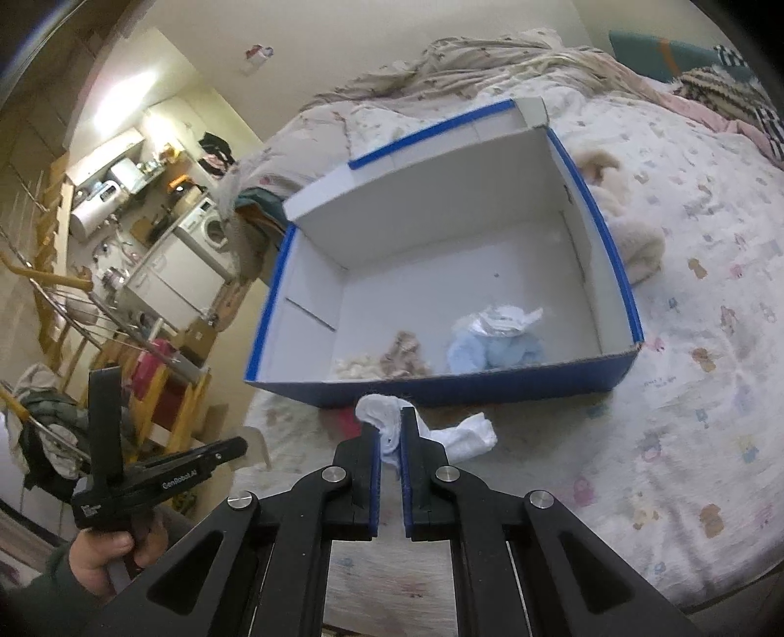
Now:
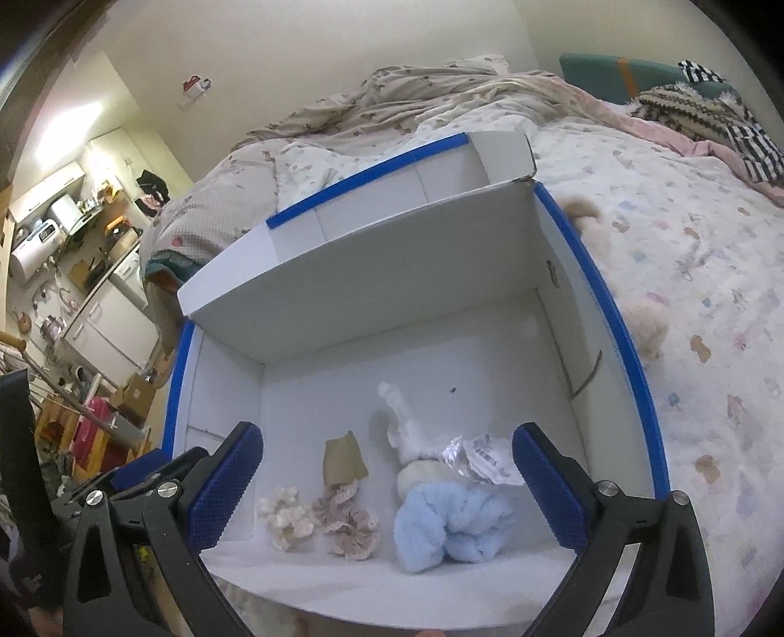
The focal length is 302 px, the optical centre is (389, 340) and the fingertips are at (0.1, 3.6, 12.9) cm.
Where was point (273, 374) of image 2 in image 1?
[353, 275]
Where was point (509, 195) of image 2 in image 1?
[530, 137]
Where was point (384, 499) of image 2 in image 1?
[438, 349]
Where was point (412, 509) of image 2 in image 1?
[461, 339]
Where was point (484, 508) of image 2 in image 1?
[513, 344]
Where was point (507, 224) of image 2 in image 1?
[532, 158]
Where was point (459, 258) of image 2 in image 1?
[500, 181]
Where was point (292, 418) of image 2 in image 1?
[368, 302]
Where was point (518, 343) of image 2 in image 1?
[545, 246]
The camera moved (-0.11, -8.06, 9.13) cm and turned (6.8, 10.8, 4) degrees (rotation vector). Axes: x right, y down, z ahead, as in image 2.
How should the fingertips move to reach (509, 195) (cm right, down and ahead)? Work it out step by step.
Same point in image 1: (530, 137)
Lens distortion: too large to triangulate
Depth by eye ≈ 17.2 cm
Right of the camera ≈ 7.9 cm
Down from the camera ≈ -9.6 cm
Offset = (right, down, depth) - fingertips = (7.9, -9.6, 17.2) - (0.1, 3.6, 12.9) = (7.8, -13.2, 4.3) cm
Is that point where the fingertips would close? no
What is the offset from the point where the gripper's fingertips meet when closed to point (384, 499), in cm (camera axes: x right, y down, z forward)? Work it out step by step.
Same point in image 1: (438, 349)
Lens distortion: too large to triangulate
Depth by eye ≈ 22.5 cm
Right of the camera ≈ -0.4 cm
Down from the camera ≈ 13.1 cm
Offset = (right, down, depth) - fingertips = (-0.4, 13.1, 22.5) - (0.1, 3.6, 12.9) = (-0.5, 9.5, 9.6) cm
Is that point where the fingertips would close? no
